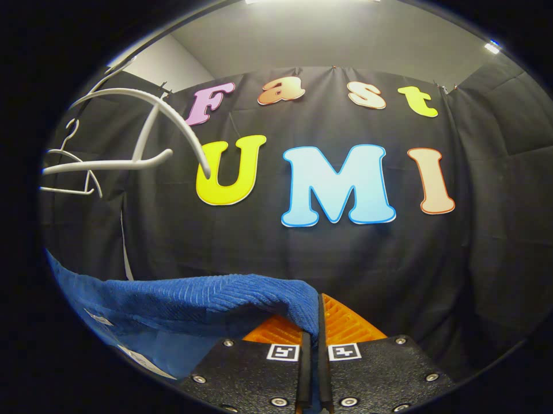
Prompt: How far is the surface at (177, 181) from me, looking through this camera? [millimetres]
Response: 726 millimetres.

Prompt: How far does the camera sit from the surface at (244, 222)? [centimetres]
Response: 61.4 centimetres.

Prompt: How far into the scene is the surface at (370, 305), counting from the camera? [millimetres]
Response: 487 millimetres.

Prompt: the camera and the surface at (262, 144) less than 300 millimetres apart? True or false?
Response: False.

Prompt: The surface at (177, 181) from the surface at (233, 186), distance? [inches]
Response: 11.5 inches.

